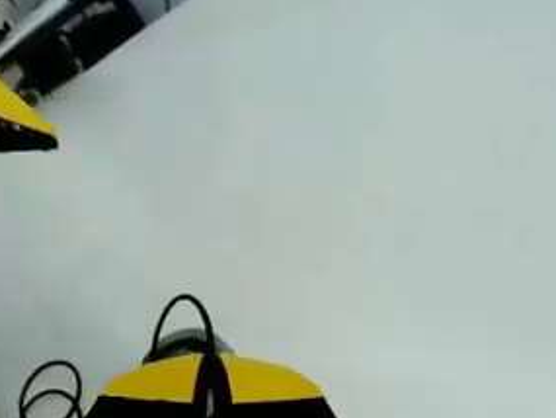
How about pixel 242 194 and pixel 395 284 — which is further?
pixel 242 194

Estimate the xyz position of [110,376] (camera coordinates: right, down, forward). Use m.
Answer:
(-0.077, 0.084, 0.177)

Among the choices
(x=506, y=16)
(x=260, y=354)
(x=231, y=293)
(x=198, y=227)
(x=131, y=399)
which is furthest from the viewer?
(x=506, y=16)

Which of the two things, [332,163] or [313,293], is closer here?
[313,293]

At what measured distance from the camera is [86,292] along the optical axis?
0.222 m

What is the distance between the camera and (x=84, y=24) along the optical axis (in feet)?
7.464

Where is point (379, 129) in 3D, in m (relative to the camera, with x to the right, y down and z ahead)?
(0.062, -0.046, 0.241)

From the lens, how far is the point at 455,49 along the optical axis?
0.270 metres

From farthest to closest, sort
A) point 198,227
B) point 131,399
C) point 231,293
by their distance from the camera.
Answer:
point 198,227
point 231,293
point 131,399

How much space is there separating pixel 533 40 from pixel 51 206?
40.3 centimetres

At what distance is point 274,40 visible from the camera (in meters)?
0.383

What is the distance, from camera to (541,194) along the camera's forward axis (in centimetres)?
16.9

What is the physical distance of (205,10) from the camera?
0.547 meters

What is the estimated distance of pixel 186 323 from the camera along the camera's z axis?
188 millimetres

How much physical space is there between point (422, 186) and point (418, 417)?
11.2cm

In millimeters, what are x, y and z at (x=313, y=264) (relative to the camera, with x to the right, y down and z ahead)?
(17, 26, 191)

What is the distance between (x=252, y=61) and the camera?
0.364m

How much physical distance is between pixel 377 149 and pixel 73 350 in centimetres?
20.1

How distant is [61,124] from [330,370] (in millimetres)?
422

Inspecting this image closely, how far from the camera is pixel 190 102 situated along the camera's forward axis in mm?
348

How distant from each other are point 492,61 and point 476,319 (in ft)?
0.615

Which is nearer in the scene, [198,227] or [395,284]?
[395,284]

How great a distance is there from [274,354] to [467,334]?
0.255 ft
